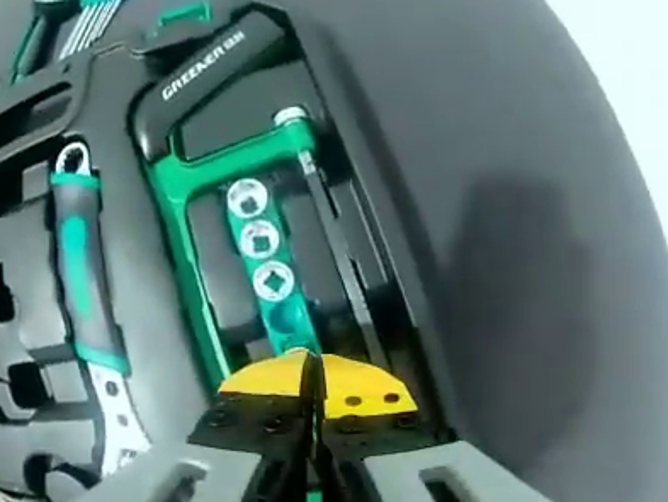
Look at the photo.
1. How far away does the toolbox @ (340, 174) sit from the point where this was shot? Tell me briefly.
The toolbox @ (340, 174) is at a depth of 0.15 m.
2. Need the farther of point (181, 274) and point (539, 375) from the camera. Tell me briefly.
Given point (181, 274) and point (539, 375), the farther one from the lens is point (539, 375).
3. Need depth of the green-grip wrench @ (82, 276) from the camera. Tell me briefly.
In camera coordinates, the green-grip wrench @ (82, 276) has a depth of 0.13 m.
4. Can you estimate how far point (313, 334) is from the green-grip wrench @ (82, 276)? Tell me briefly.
Straight-line distance, the green-grip wrench @ (82, 276) to point (313, 334): 0.10 m.
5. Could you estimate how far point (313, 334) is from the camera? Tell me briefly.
Point (313, 334) appears at a camera distance of 0.14 m.
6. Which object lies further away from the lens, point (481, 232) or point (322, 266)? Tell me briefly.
Between point (481, 232) and point (322, 266), the object deeper in the scene is point (481, 232).
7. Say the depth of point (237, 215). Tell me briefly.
Relative to the camera, point (237, 215) sits at a depth of 0.14 m.
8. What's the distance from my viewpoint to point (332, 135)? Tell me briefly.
The camera is separated from point (332, 135) by 0.15 m.
